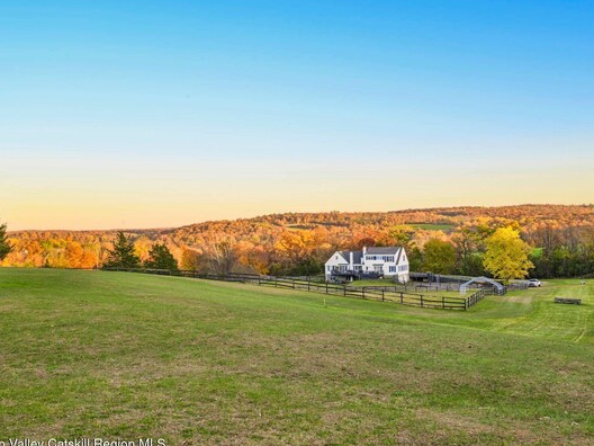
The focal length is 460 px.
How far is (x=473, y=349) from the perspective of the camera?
17.7 metres

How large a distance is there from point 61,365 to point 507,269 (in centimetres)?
7492

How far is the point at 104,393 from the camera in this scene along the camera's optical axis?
10.9 meters

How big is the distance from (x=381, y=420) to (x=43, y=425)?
6.80 meters

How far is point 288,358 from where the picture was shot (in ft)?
49.3

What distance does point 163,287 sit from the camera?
3525cm

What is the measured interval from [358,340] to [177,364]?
25.7ft

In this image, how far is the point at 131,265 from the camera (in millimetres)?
79193

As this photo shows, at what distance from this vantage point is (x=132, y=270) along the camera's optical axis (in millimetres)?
65263

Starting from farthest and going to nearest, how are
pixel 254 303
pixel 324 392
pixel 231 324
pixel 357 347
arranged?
pixel 254 303, pixel 231 324, pixel 357 347, pixel 324 392

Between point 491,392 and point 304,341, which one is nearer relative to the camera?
point 491,392

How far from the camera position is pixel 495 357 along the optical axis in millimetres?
16402

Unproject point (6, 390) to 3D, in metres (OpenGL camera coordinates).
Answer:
(-6.72, -3.88, -10.87)

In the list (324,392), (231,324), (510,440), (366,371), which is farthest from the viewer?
(231,324)

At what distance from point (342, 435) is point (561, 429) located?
193 inches

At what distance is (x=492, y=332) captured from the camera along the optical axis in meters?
24.3

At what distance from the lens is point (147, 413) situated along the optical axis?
9.73m

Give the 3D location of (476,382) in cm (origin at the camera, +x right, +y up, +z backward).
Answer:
(525, -467, -1312)

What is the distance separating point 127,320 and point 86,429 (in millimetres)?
11015

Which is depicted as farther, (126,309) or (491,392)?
(126,309)

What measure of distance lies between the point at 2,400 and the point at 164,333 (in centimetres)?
754

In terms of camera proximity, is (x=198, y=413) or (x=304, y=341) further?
(x=304, y=341)

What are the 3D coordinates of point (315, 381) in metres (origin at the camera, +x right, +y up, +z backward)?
(0.53, -4.42, -12.72)
